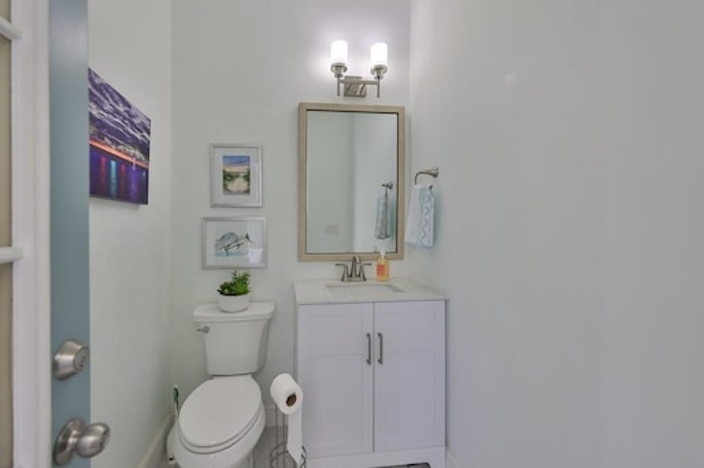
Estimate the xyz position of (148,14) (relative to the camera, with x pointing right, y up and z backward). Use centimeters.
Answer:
(-95, 103, -179)

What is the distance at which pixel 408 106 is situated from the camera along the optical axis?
233 centimetres

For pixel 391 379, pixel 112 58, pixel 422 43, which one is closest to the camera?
pixel 112 58

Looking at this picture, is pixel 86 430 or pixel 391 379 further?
pixel 391 379

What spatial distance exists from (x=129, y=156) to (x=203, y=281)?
871mm

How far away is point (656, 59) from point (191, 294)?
2247mm

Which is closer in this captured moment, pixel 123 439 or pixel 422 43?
pixel 123 439

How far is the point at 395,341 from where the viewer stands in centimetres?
169

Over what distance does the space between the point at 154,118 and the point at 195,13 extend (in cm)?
75

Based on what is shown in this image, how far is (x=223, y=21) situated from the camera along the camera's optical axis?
2199 mm

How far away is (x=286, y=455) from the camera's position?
1.85 m

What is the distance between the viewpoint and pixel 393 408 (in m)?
1.69

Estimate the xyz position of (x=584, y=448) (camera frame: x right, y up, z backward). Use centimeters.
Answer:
(61, -56, -90)

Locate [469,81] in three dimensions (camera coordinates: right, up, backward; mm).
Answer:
(503, 647, -1529)

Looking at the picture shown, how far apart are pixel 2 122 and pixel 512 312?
50.7 inches

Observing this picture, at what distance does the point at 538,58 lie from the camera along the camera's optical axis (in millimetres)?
1089

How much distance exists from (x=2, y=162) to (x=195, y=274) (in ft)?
5.84

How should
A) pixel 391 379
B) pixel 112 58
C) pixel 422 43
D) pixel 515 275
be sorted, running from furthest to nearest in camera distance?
pixel 422 43 → pixel 391 379 → pixel 112 58 → pixel 515 275

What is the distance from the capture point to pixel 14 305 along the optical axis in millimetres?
493

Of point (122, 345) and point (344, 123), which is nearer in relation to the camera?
point (122, 345)

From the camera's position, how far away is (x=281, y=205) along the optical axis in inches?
87.8

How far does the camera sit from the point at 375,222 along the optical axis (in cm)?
228

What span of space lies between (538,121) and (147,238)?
1731 millimetres
